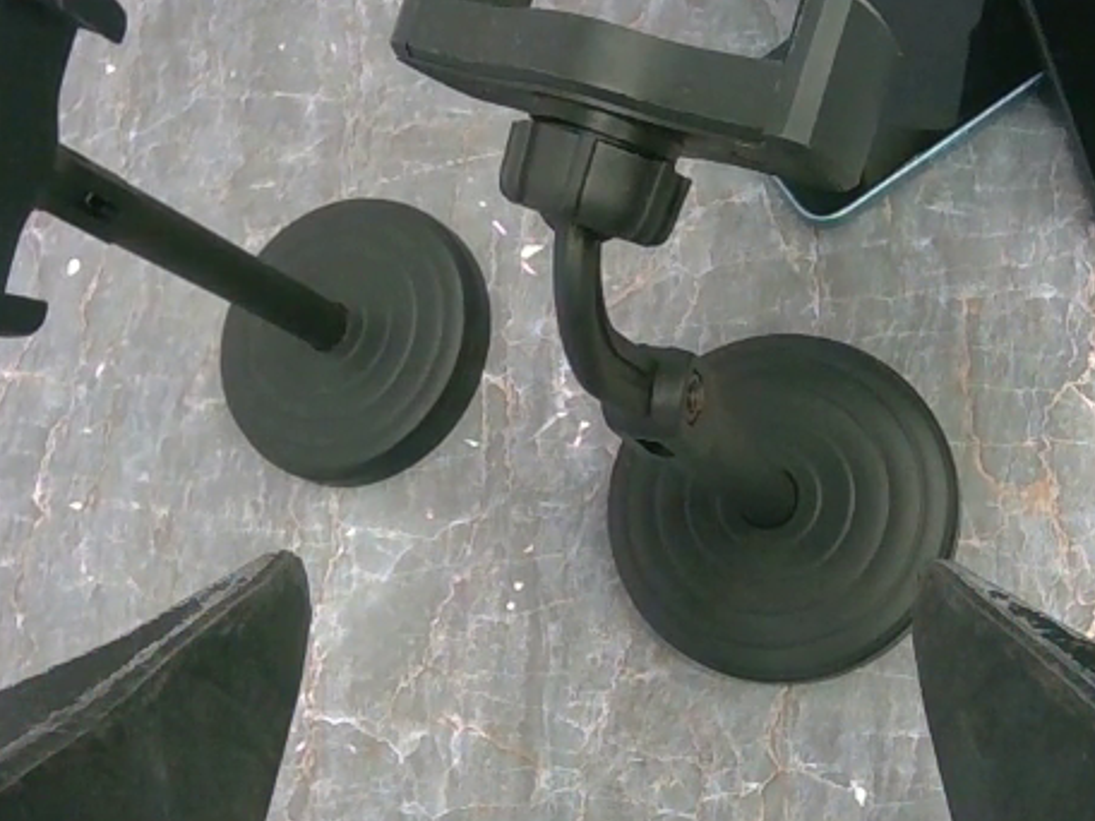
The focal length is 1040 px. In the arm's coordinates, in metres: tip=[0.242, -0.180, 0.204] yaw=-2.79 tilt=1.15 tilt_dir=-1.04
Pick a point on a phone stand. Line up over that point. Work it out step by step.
Phone stand: pixel (356, 320)
Where the gripper would land: (831, 649)
Offset right in the picture ≈ -0.167 m
Offset up in the picture ≈ 0.124 m
Picture right, in the arm's axes = (cos(yaw), sin(yaw)) = (cos(-2.79), sin(-2.79)) = (-0.939, -0.344)
Picture up, in the arm's axes = (-sin(yaw), cos(yaw)) = (0.344, -0.939)
Move = offset right × picture right + offset up × picture up = -0.167 × (-0.939, -0.344) + 0.124 × (0.344, -0.939) = (0.199, -0.059) m
Target = tip + move = (0.242, -0.180) + (0.199, -0.059) = (0.441, -0.239) m
Length of the move = √(0.199² + (-0.059)²) = 0.208 m
Lined up to begin with (within 0.02 m)? 0.208 ≥ 0.02, so no
